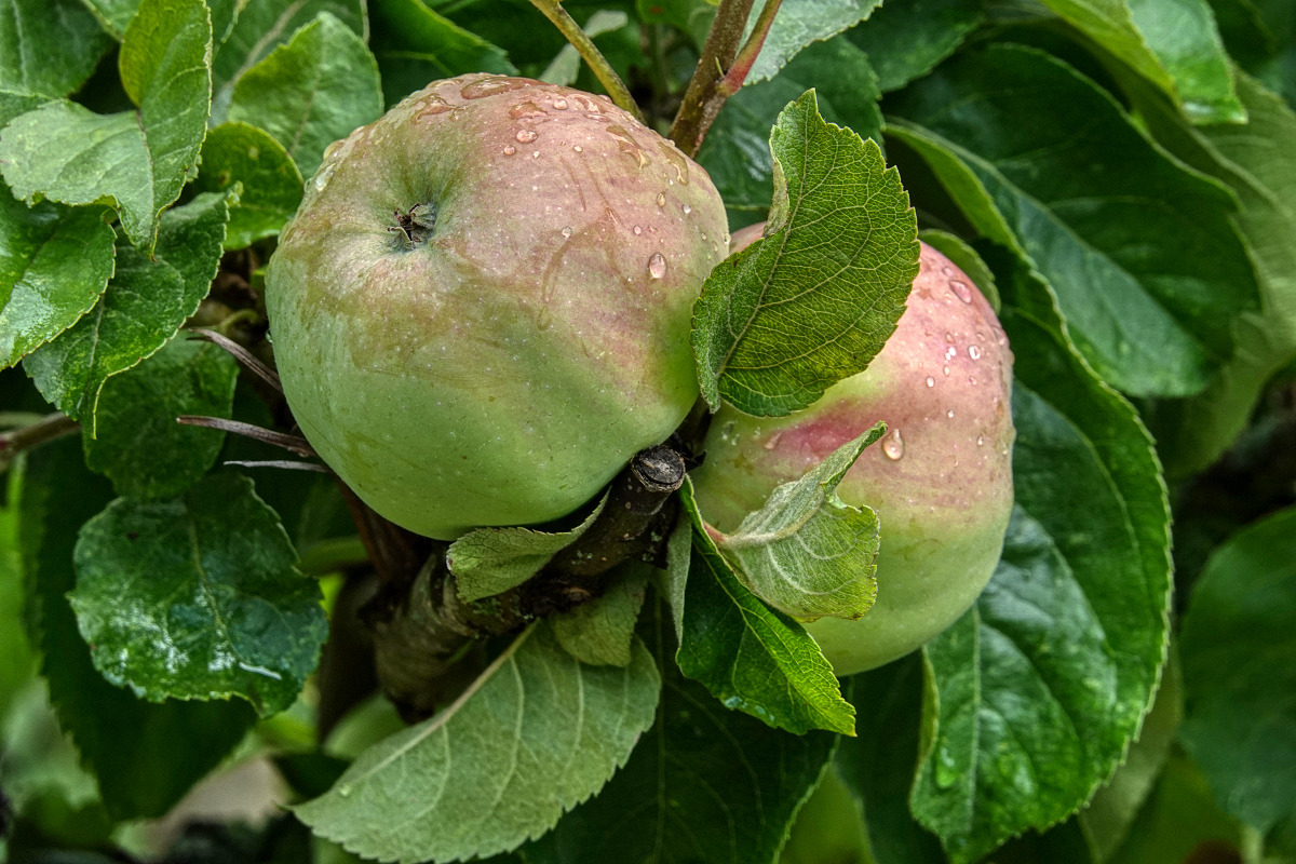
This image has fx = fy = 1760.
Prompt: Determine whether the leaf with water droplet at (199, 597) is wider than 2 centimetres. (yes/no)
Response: Yes

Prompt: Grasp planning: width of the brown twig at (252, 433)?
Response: 0.2 centimetres

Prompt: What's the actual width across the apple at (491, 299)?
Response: 6.9 centimetres

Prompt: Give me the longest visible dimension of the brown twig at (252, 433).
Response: 2.4 centimetres

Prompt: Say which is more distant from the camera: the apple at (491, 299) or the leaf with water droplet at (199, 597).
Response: The leaf with water droplet

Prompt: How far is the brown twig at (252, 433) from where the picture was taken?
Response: 28.6 centimetres

